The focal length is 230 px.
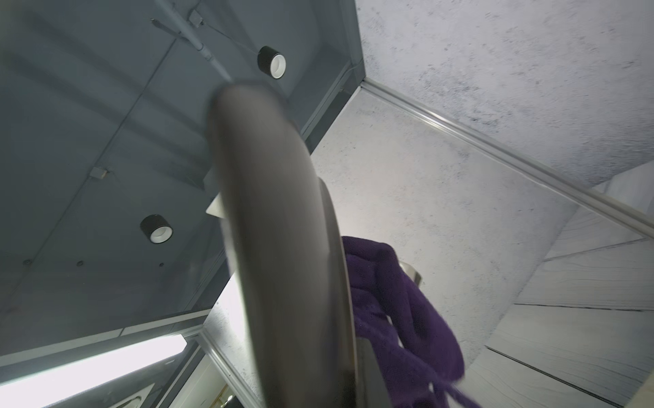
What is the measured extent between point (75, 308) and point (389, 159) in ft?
9.251

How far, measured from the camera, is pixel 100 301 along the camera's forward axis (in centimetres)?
209.5

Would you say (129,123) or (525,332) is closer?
(525,332)

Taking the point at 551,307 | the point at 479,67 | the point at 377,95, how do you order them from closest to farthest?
the point at 479,67 < the point at 551,307 < the point at 377,95

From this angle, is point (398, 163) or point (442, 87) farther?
point (398, 163)

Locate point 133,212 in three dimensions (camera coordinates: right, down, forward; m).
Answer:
(-1.616, -0.030, 1.934)

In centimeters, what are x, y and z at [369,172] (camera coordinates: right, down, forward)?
(13.9, -12.4, 70.3)

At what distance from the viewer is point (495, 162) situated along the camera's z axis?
0.619 meters

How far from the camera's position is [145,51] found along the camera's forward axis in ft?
4.886

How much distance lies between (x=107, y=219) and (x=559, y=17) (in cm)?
256.4

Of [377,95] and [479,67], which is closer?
[479,67]

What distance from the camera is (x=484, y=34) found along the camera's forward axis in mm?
419

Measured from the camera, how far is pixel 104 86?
56.51 inches

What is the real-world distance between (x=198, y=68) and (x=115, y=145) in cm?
79.2

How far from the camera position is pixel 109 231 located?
1.871m

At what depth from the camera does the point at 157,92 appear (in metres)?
1.652

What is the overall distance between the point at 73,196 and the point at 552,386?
2.567 meters

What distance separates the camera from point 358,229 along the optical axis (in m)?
0.688

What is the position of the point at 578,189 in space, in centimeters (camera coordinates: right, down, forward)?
(60.8, -6.0, 54.5)

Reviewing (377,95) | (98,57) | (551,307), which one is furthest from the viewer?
(98,57)

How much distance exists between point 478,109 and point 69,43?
200.3 cm

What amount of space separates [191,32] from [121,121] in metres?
0.845

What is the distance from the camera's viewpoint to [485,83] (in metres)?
0.495
